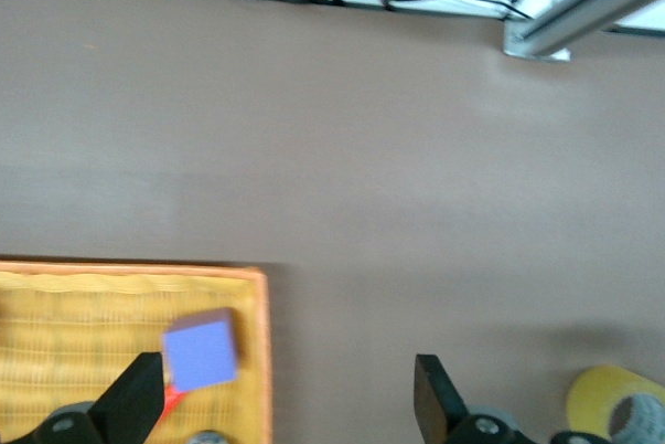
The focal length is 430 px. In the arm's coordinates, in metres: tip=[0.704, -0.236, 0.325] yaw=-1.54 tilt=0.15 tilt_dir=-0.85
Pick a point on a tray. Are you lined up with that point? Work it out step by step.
Tray: pixel (258, 368)
Going straight down, the gripper lands at: (275, 274)
Error right in the image ≈ -0.020 m
Error up in the image ≈ -0.087 m
Image right, in the arm's axes = (cos(yaw), sin(yaw)) = (cos(-1.54), sin(-1.54)) = (0.031, -1.000)
Image up, in the arm's axes = (-sin(yaw), cos(yaw)) = (1.000, 0.031)
Move = error right × image right + error up × image up = -0.020 × (0.031, -1.000) + (-0.087) × (1.000, 0.031) = (-0.088, 0.017) m
Goal = tip + move = (0.704, -0.236) + (-0.088, 0.017) = (0.616, -0.219) m
Distance to move = √((-0.088)² + 0.017²) = 0.090 m
Lined up (within 0.02 m)? 0.090 ≥ 0.02, so no
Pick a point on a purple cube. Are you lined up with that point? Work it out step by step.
Purple cube: pixel (201, 351)
Going straight down, the gripper lands at: (275, 274)
Error right in the image ≈ -0.074 m
Error up in the image ≈ -0.066 m
Image right, in the arm's axes = (cos(yaw), sin(yaw)) = (cos(-1.54), sin(-1.54)) = (0.031, -1.000)
Image up, in the arm's axes = (-sin(yaw), cos(yaw)) = (1.000, 0.031)
Move = error right × image right + error up × image up = -0.074 × (0.031, -1.000) + (-0.066) × (1.000, 0.031) = (-0.068, 0.072) m
Goal = tip + move = (0.704, -0.236) + (-0.068, 0.072) = (0.636, -0.164) m
Distance to move = √((-0.068)² + 0.072²) = 0.099 m
Lined up (within 0.02 m)? 0.099 ≥ 0.02, so no
